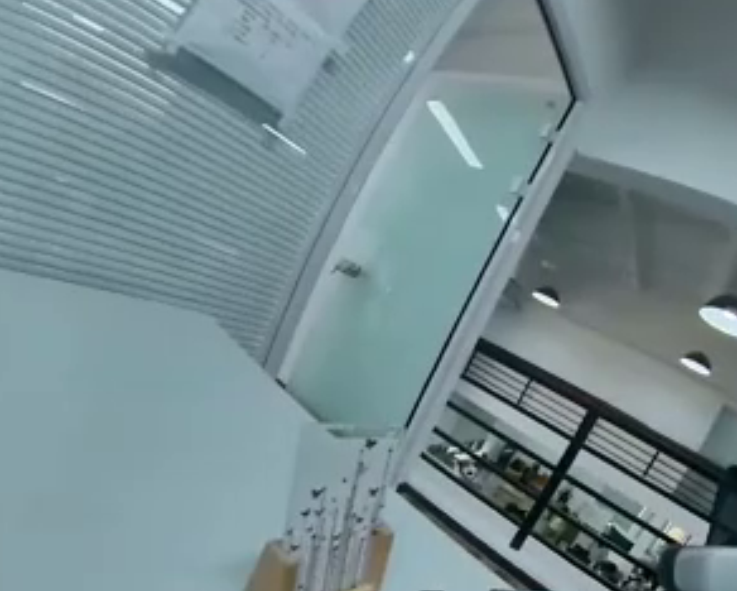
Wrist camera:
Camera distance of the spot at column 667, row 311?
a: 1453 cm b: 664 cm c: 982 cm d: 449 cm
d
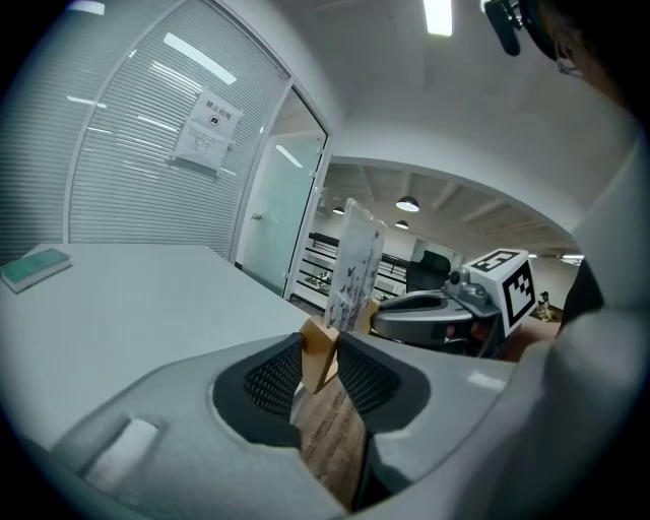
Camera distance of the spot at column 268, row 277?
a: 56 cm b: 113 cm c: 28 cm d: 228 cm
d
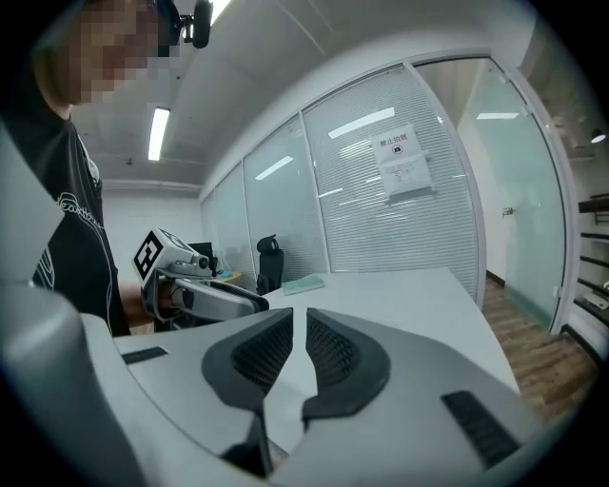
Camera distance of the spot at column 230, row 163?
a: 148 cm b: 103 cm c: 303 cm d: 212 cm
d
